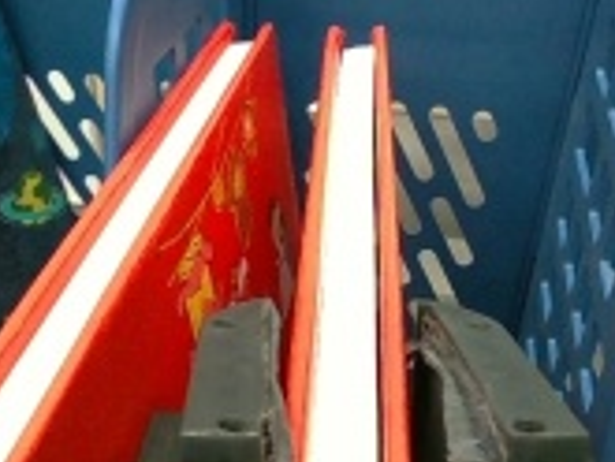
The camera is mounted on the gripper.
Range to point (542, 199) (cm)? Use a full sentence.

Point (542, 199) is at a depth of 21.4 cm.

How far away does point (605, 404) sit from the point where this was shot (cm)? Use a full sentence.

Point (605, 404) sits 12.0 cm from the camera.

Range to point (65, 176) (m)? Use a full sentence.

The z-distance from the camera to point (65, 176) is 0.236 m.

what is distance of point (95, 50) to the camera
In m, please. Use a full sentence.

Relative to the camera, point (95, 50) sits at a depth of 0.216 m.

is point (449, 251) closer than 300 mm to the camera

Yes.

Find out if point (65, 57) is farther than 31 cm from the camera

No.

